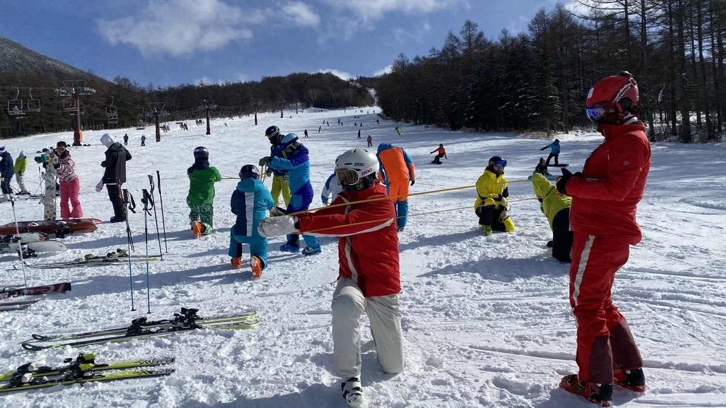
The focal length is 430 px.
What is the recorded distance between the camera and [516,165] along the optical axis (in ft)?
63.2

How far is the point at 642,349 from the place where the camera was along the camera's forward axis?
3.51 m

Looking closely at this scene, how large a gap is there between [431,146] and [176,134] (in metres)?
34.0

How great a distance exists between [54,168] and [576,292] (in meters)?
11.4

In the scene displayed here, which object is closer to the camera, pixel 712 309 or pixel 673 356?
pixel 673 356

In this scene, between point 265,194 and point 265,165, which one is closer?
point 265,194

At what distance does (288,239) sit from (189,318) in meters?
3.05

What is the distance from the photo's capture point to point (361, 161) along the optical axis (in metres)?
3.28

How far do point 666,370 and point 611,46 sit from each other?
35179 millimetres

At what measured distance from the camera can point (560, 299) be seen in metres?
4.57

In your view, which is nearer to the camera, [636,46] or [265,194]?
[265,194]

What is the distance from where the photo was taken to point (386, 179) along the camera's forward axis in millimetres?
8344

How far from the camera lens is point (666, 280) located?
492 centimetres

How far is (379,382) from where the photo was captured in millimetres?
3215

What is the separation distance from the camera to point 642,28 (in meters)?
27.3

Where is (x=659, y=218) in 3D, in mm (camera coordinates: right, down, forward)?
(5493, 269, 7934)

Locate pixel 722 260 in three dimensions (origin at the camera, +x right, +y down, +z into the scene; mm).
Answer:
(4591, 719, 5480)

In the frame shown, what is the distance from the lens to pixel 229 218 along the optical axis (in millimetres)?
10367

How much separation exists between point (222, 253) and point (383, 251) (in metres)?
4.93

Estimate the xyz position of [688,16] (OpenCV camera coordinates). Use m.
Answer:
(19.06, -10.97, 25.08)

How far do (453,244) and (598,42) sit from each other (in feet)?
133

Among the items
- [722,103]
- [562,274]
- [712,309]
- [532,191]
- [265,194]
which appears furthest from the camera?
[722,103]

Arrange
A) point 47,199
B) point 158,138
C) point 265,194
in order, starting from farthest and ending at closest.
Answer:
point 158,138 > point 47,199 > point 265,194
